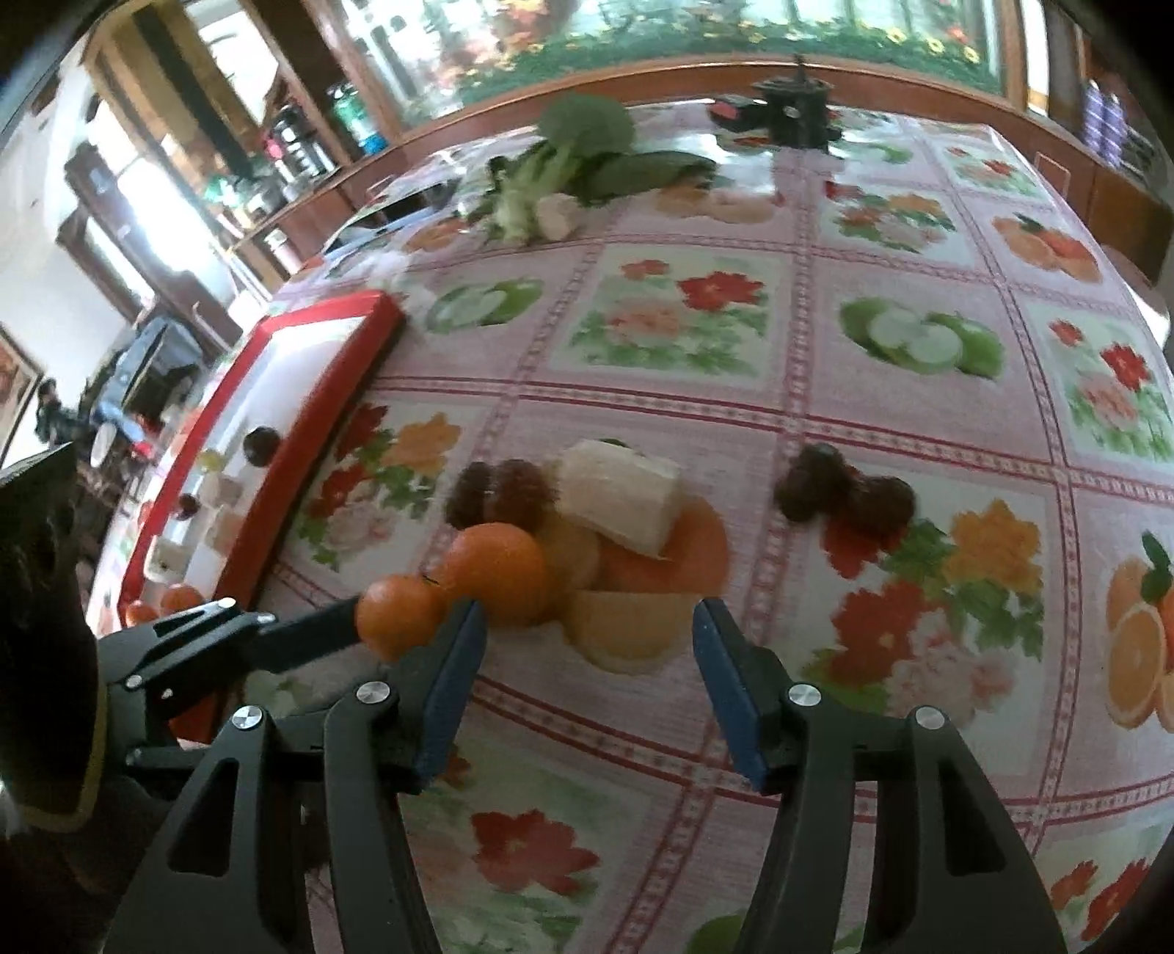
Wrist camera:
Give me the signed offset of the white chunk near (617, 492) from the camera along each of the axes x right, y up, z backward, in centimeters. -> (1.0, -0.1, -13.2)
